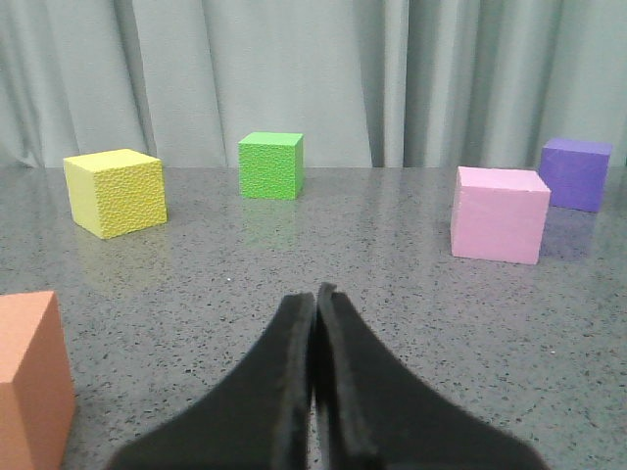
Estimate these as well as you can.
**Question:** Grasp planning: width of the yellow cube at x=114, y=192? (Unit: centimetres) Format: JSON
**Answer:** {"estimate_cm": 8.3}

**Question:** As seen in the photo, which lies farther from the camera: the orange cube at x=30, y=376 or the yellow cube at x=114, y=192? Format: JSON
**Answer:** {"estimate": "yellow cube"}

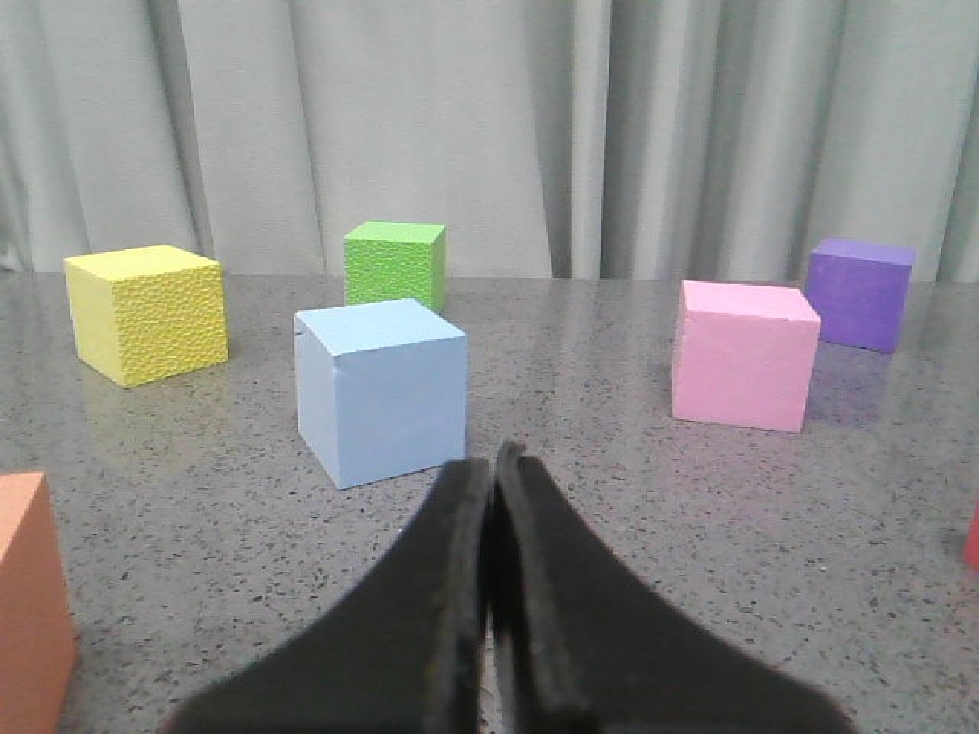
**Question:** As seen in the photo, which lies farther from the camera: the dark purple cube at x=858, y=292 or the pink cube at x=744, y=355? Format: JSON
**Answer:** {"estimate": "dark purple cube"}

